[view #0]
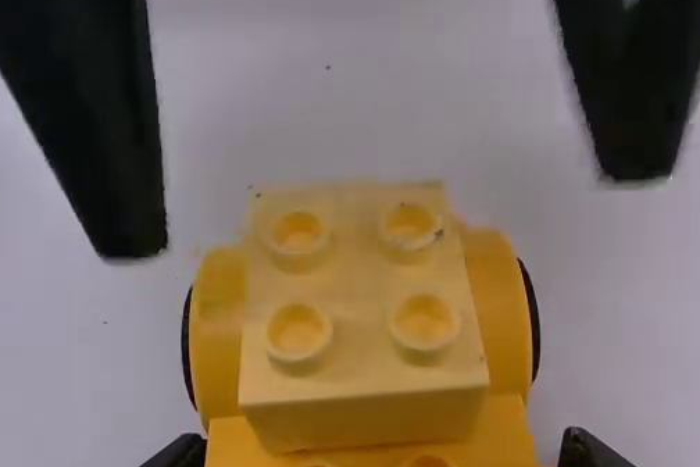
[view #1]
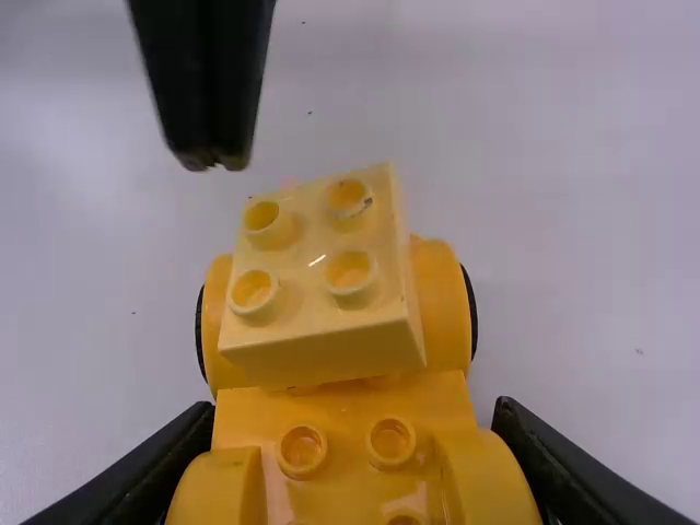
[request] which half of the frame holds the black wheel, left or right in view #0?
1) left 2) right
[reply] 2)
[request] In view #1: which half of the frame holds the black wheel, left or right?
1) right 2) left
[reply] 1)
